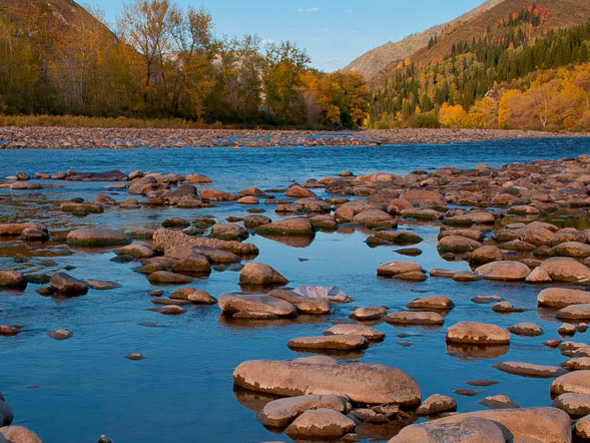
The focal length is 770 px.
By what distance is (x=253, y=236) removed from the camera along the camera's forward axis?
1587 centimetres

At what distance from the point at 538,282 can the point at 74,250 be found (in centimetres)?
772

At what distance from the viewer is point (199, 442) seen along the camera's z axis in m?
5.57

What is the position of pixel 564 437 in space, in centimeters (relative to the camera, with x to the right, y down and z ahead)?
(192, 156, 561)

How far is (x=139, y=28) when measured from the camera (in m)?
69.6

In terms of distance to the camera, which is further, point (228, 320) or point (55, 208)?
point (55, 208)

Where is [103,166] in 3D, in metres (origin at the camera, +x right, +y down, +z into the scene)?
(-7.69, -2.20, 30.36)

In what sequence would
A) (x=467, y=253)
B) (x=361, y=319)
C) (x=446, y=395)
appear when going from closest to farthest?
1. (x=446, y=395)
2. (x=361, y=319)
3. (x=467, y=253)

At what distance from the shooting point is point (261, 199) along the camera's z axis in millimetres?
21524

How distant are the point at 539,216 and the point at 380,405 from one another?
14.1 meters

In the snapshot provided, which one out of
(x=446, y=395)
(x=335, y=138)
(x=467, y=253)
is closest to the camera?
(x=446, y=395)

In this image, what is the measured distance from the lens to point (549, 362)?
771 centimetres

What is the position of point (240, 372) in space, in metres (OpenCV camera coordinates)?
(-0.49, 1.36, 6.82)

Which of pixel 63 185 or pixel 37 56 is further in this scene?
pixel 37 56

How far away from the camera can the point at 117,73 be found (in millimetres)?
68360

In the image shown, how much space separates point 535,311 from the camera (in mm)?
9791

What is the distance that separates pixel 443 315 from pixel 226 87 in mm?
70521

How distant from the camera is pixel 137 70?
70000 mm

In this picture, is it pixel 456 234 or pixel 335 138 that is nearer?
pixel 456 234

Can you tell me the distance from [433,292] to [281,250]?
4.14 metres

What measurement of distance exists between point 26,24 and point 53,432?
7871cm

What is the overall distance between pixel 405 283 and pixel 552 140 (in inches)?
2308

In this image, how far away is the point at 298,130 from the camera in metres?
80.7
